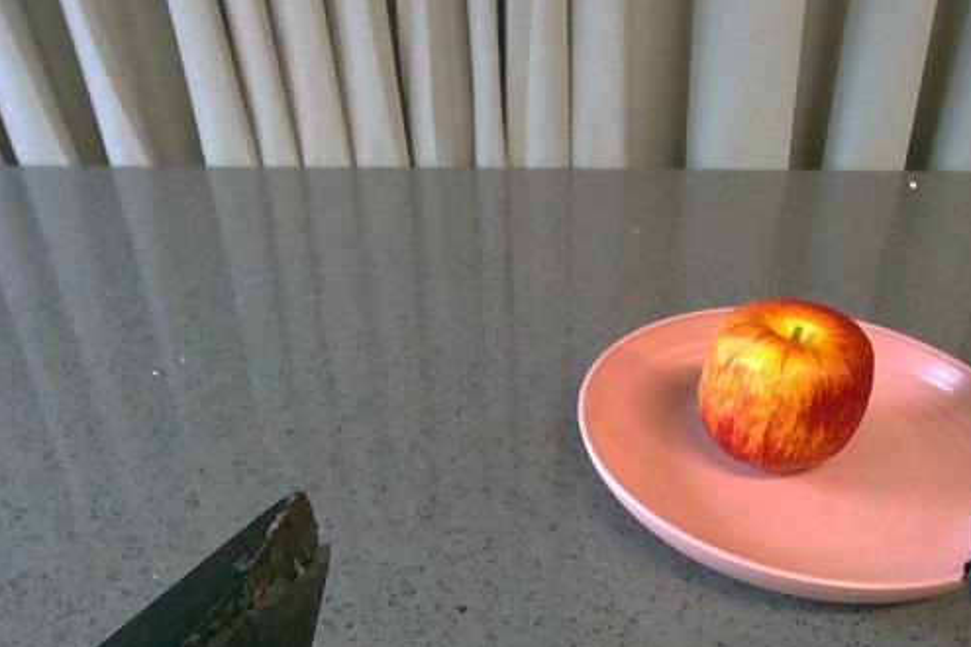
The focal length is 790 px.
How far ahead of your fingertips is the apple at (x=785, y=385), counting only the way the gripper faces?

17.5 centimeters.

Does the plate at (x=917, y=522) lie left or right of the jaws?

Right.

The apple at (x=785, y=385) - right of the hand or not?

Yep.

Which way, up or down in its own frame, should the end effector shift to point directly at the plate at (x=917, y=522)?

Down.

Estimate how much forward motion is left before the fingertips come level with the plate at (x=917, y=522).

15.7 centimeters.

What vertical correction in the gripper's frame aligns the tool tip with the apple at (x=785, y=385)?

9.7 centimeters down.

